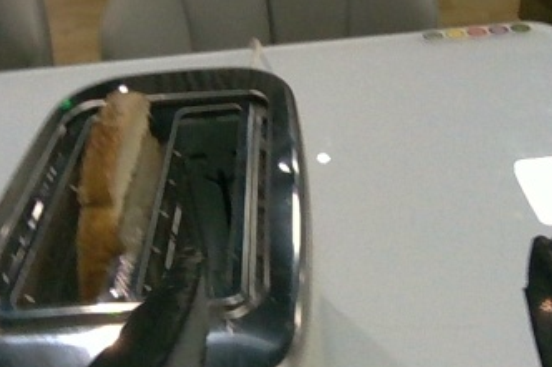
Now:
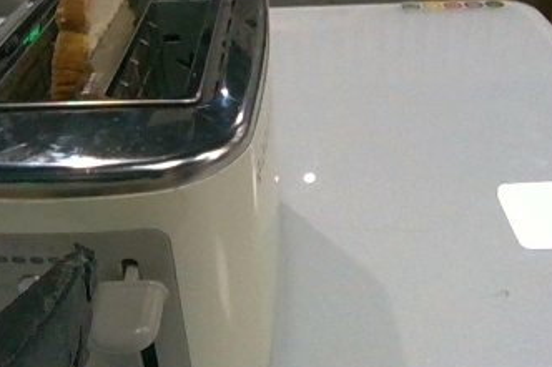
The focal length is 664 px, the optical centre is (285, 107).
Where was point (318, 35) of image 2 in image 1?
[339, 77]
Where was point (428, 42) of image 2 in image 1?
[454, 80]
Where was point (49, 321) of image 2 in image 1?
on the gripper
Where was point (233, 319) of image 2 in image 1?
out of view
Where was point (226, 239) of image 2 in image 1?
out of view
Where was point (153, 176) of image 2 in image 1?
out of view
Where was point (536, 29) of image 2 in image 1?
out of view
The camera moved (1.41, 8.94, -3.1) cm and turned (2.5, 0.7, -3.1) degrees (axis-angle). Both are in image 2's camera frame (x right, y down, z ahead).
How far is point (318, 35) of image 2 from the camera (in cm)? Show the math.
In image 1: (339, 77)
Lens distortion: small
With the camera's turn undone = (339, 77) rotated by (-2.5, -0.7, 3.1) degrees = (332, 109)
Disparity in y = 109 − 35 = 74 px
Pixels from centre = 109 − 107 = 2 px
Depth = (focal length × move down − pixels from centre × move ahead) ÷ disparity = (664 × 8.94 − 2 × (-3.1)) ÷ 74 = (5936.16 − (-6.2)) ÷ 74 = 5942.36 ÷ 74 = 80.3 cm
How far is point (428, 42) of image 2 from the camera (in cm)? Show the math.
In image 1: (454, 80)
Lens distortion: small
With the camera's turn undone = (454, 80) rotated by (-2.5, -0.7, 3.1) degrees = (446, 118)
Disparity in y = 118 − 42 = 76 px
Pixels from centre = 118 − 107 = 11 px
Depth = (focal length × move down − pixels from centre × move ahead) ÷ disparity = (664 × 8.94 − 11 × (-3.1)) ÷ 76 = (5936.16 − (-34.1)) ÷ 76 = 5970.26 ÷ 76 = 78.6 cm
